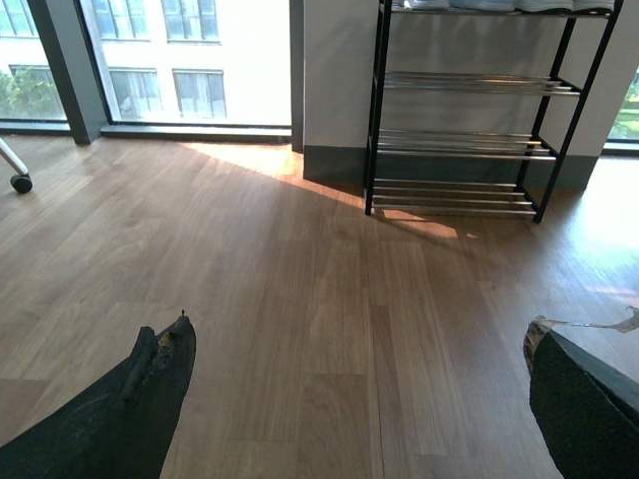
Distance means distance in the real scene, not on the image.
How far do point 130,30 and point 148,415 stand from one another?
181.6 cm

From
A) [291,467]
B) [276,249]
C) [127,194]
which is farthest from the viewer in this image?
[127,194]

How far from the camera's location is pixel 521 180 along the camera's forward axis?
49.88 inches

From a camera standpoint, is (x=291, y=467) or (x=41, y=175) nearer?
(x=291, y=467)

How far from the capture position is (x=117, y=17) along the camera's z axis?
1519 millimetres

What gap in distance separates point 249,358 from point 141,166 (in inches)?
40.56

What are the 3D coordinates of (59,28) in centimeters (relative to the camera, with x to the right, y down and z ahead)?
(-92.1, -74.7, 143.5)

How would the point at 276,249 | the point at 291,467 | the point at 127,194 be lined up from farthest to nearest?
the point at 127,194
the point at 276,249
the point at 291,467

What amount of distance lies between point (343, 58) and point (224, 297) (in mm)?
719

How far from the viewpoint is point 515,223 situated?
1.105 m

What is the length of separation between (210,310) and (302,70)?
923 mm

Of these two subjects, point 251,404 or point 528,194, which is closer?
point 251,404

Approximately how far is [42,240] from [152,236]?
0.292 m

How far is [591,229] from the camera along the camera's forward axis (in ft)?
3.522

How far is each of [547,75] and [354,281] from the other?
0.778 metres

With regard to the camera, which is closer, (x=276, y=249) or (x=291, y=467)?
(x=291, y=467)

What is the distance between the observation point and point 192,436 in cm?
59.6

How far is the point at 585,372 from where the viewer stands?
0.255 ft

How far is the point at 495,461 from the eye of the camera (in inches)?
22.24

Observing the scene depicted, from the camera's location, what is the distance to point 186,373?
0.092m

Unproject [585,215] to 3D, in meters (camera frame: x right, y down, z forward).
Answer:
(0.752, -0.067, 1.136)

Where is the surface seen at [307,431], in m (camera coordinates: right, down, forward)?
(-0.018, 0.290, 0.603)

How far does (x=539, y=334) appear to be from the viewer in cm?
9.2
